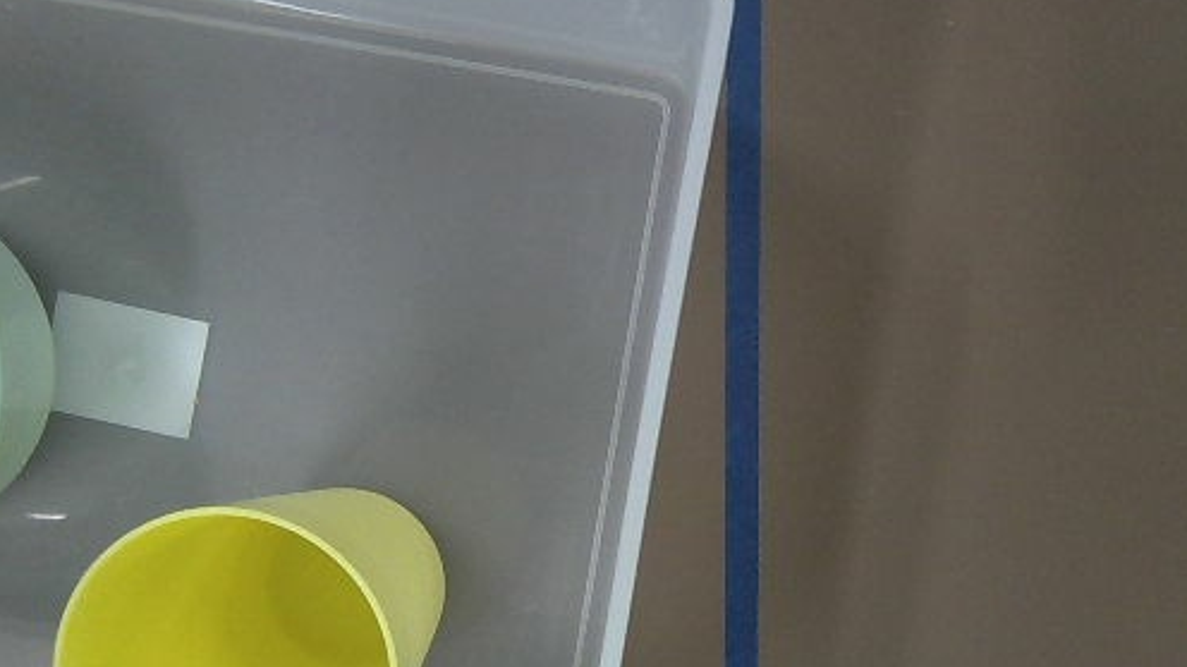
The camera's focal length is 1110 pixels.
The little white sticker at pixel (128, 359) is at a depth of 32.5 centimeters.
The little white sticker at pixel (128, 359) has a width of 4.2 centimeters.
